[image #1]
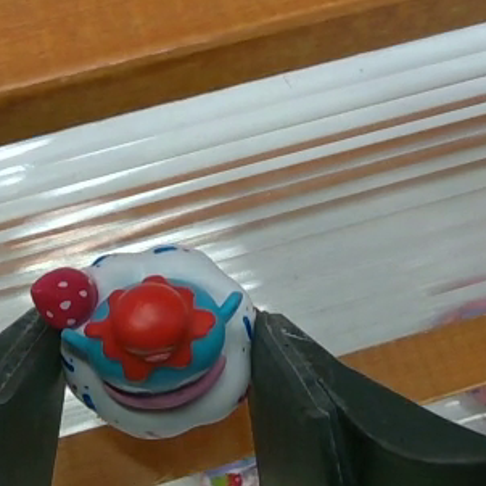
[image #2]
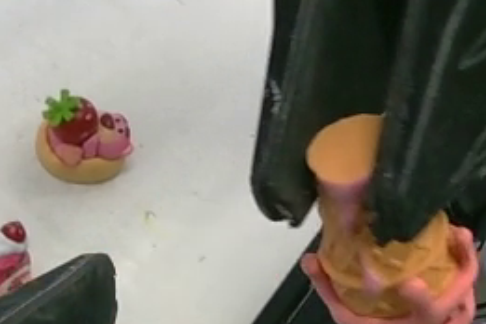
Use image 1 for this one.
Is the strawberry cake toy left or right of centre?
left
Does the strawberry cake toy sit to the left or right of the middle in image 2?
left
